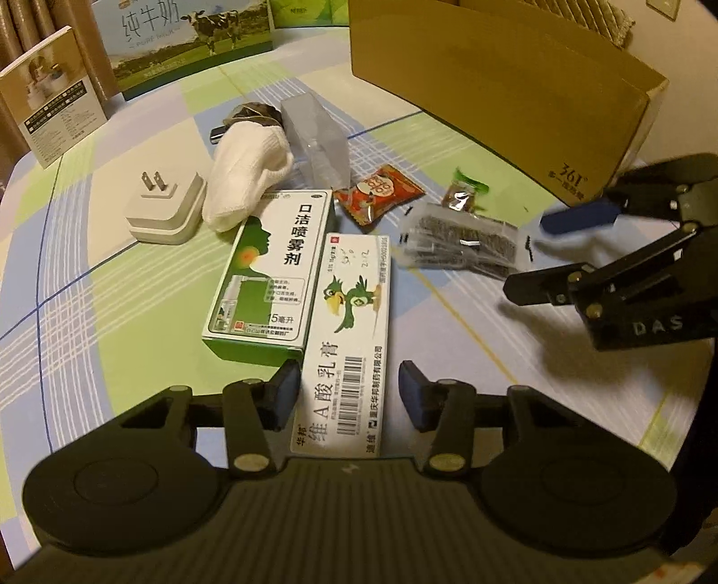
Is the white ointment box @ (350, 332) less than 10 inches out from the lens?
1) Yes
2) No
1) Yes
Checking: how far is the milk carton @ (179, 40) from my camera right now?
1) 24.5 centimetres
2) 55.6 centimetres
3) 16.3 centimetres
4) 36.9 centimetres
4) 36.9 centimetres
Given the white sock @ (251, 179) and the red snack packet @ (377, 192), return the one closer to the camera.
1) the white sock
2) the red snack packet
1) the white sock
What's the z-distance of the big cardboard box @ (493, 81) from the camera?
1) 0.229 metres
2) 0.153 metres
1) 0.229 metres
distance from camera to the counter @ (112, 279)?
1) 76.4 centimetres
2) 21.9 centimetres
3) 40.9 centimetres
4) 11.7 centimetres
2) 21.9 centimetres
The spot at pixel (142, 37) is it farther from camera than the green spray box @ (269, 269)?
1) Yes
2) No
1) Yes
